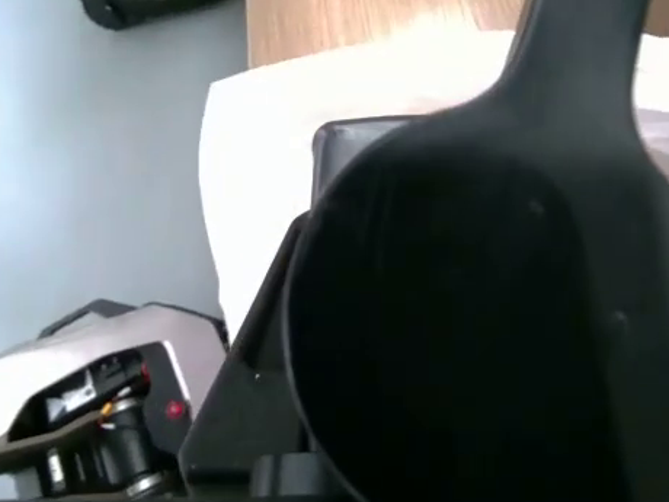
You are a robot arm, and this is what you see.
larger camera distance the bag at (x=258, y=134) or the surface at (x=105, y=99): surface at (x=105, y=99)
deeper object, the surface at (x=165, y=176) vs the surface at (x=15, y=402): surface at (x=165, y=176)
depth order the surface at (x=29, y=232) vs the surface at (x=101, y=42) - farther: surface at (x=101, y=42)
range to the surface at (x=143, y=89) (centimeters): 142
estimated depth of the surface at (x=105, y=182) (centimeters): 134
